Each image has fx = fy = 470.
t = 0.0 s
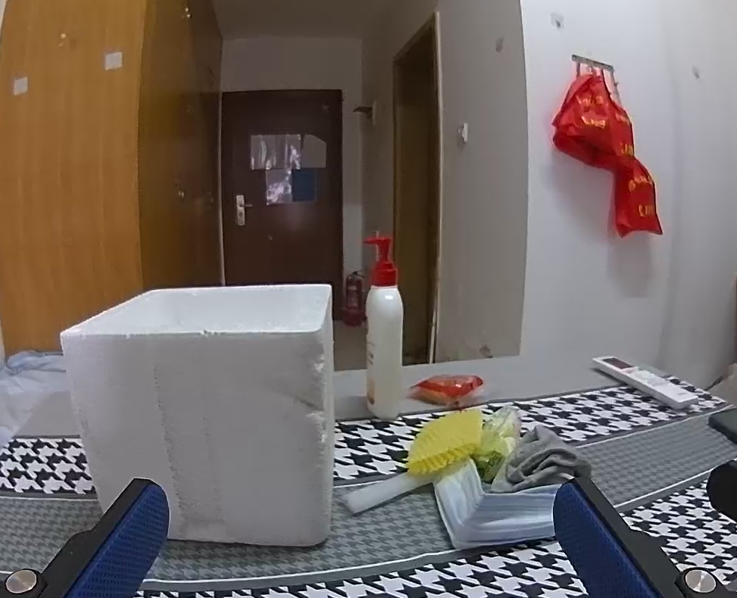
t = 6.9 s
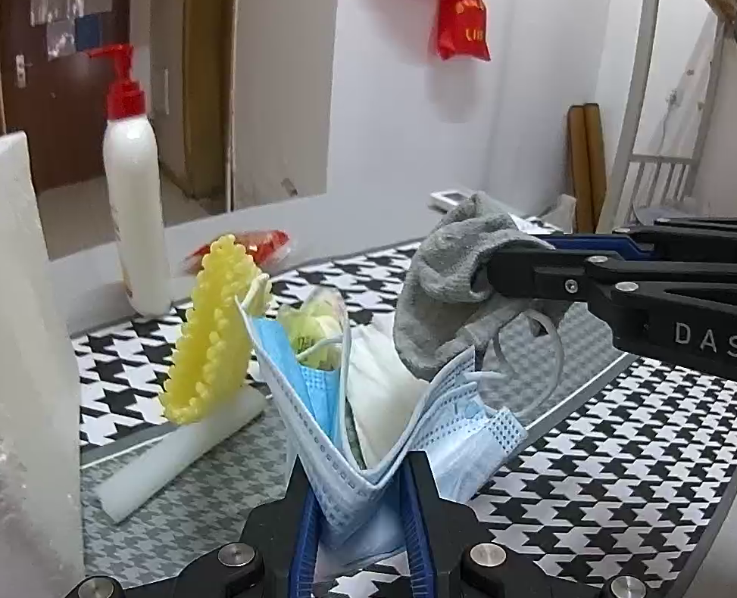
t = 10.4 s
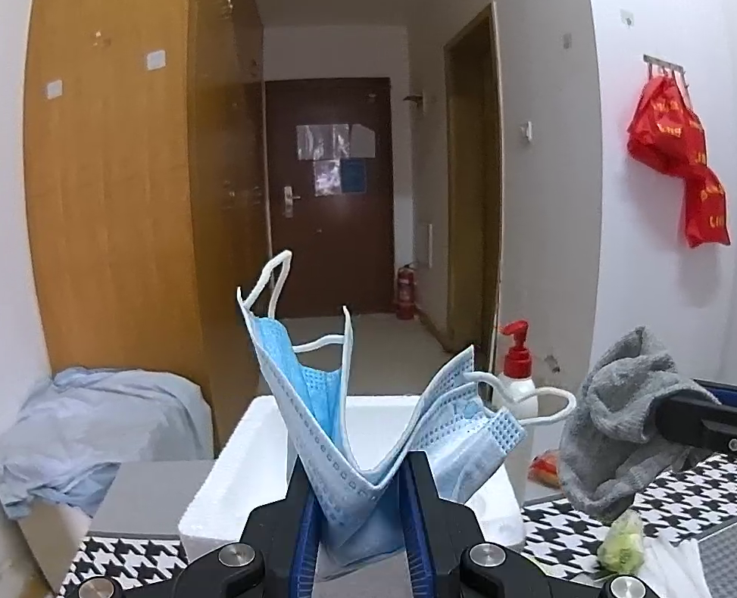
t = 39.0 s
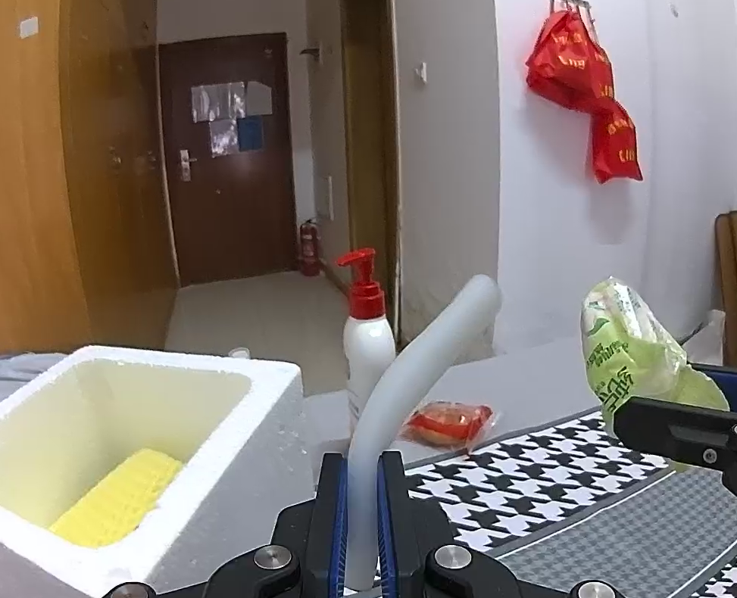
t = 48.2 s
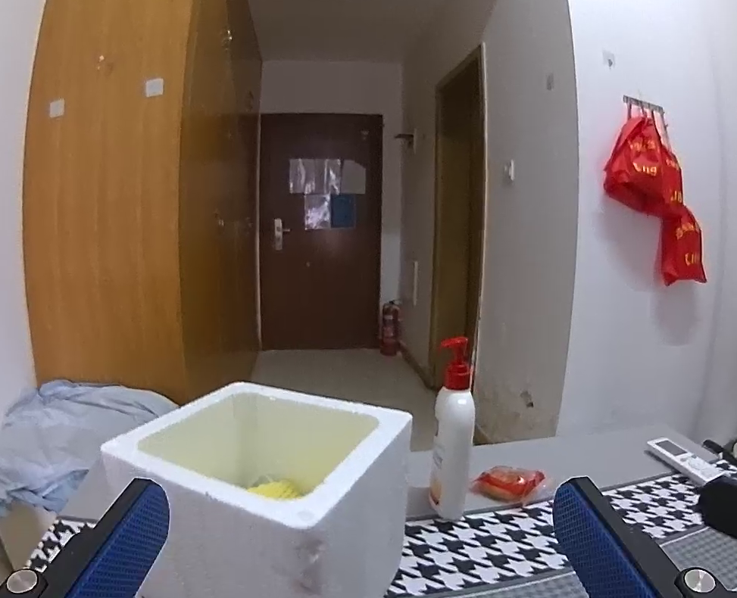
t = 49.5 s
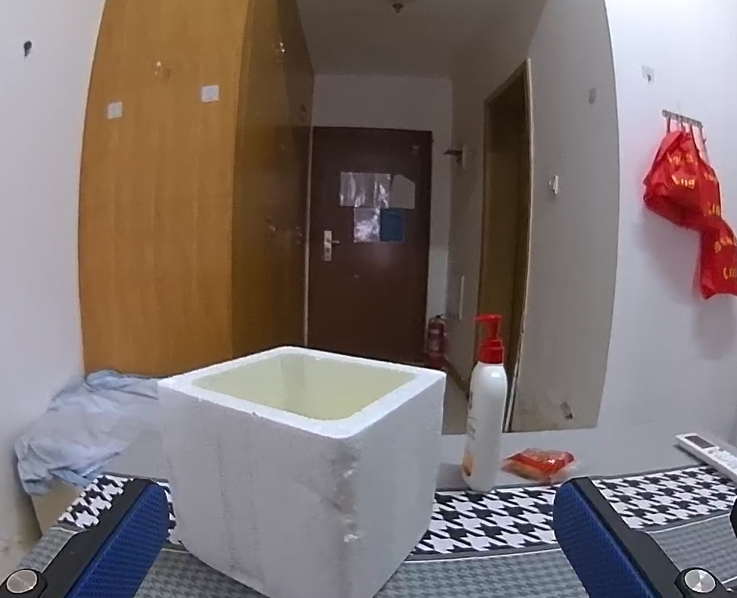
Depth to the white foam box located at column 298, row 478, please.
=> 27 centimeters
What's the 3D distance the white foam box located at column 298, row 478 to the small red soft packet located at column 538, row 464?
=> 36 centimeters
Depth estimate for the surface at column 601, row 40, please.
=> 138 centimeters
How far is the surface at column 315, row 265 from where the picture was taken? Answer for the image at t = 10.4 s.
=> 393 centimeters
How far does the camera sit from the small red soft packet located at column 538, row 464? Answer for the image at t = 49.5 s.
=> 51 centimeters
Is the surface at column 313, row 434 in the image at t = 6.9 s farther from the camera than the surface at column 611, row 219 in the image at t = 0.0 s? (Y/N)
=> N
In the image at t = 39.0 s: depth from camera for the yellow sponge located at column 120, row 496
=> 24 centimeters
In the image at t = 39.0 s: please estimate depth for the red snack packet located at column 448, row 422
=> 44 centimeters
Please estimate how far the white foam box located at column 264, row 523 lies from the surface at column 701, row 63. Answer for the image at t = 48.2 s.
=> 218 centimeters
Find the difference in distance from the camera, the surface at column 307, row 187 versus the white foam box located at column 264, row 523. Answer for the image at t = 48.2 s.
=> 364 centimeters
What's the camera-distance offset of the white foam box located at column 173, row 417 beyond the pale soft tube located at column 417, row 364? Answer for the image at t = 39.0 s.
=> 15 centimeters
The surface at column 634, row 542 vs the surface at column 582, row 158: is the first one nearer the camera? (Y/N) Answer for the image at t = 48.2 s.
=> Y
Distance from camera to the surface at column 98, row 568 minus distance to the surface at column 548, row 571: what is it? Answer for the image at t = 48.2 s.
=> -30 centimeters
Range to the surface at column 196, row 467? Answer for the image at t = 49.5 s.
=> 32 centimeters
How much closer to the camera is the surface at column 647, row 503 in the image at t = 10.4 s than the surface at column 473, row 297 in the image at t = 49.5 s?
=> 276 centimeters
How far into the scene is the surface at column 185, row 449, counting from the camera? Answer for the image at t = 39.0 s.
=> 28 centimeters
